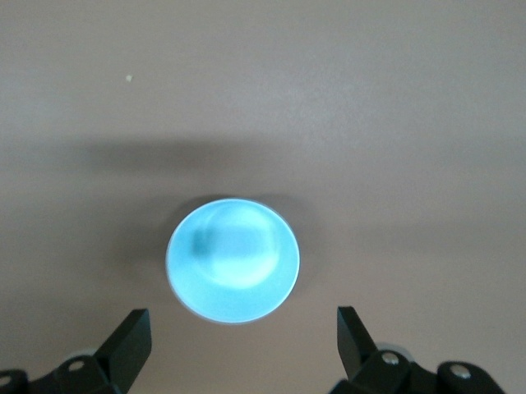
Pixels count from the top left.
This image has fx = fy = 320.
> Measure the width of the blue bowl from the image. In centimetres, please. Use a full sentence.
Measured across, the blue bowl comes to 12.9 cm.
